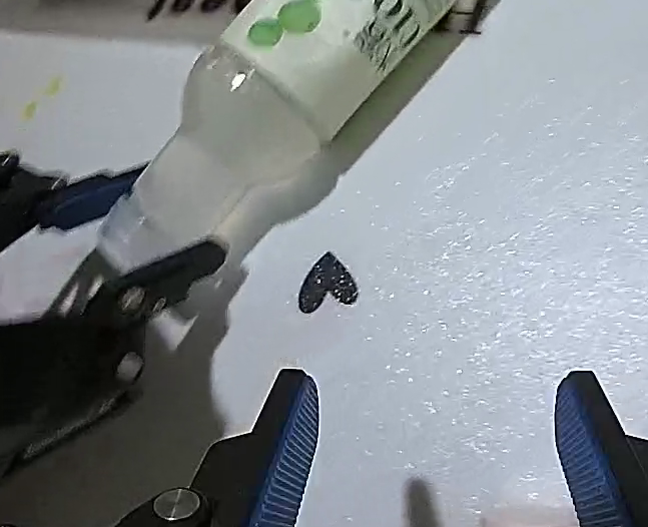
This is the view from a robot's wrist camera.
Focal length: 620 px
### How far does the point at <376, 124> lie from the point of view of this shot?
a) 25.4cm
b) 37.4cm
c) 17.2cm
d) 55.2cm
a)

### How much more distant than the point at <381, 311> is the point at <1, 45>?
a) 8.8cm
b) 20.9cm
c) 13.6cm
b)

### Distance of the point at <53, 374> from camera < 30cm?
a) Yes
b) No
a)

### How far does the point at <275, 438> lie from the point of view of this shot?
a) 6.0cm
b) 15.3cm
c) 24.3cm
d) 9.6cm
d)

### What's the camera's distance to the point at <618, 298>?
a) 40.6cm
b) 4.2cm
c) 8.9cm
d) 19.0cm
d)

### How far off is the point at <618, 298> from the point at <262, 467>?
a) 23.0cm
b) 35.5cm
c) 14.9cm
c)

